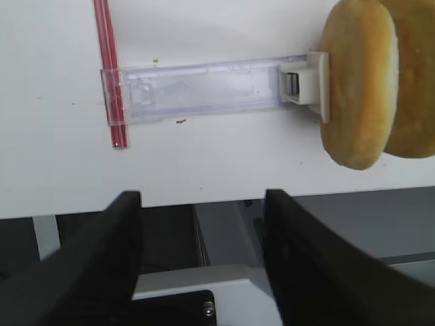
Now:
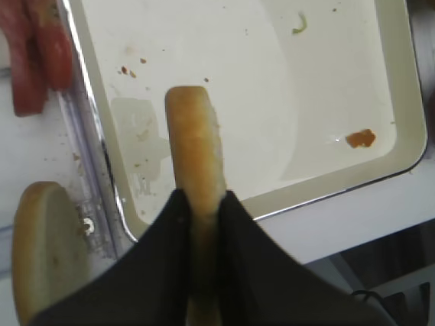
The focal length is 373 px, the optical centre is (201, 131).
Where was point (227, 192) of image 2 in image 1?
on the gripper
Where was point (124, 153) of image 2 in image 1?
hidden
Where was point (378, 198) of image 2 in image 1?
out of view
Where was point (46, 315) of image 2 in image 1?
on the gripper
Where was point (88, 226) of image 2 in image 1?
hidden
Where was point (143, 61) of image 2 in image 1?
out of view
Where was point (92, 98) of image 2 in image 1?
out of view
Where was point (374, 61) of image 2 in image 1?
out of view
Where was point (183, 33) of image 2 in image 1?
out of view
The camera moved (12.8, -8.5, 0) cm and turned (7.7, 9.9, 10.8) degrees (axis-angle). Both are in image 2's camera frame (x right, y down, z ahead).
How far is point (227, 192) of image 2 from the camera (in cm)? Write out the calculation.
In image 1: it moves with the camera, so can't triangulate
Depth ~ 11.3 cm
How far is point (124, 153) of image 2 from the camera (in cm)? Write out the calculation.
In image 1: hidden, so can't triangulate
Depth ~ 28.0 cm
